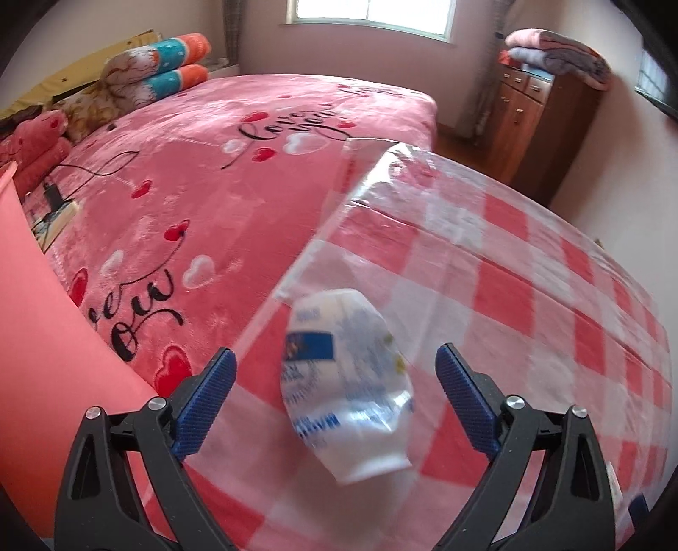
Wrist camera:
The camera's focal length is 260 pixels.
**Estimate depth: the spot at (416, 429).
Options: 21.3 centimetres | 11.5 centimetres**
11.5 centimetres

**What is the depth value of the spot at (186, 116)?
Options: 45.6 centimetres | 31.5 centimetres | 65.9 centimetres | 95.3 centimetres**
65.9 centimetres

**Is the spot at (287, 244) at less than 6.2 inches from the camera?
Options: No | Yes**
No

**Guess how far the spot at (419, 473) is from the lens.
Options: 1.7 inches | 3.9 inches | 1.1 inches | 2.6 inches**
3.9 inches

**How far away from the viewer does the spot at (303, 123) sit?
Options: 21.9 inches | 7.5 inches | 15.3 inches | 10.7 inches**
21.9 inches

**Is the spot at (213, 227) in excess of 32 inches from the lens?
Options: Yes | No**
No

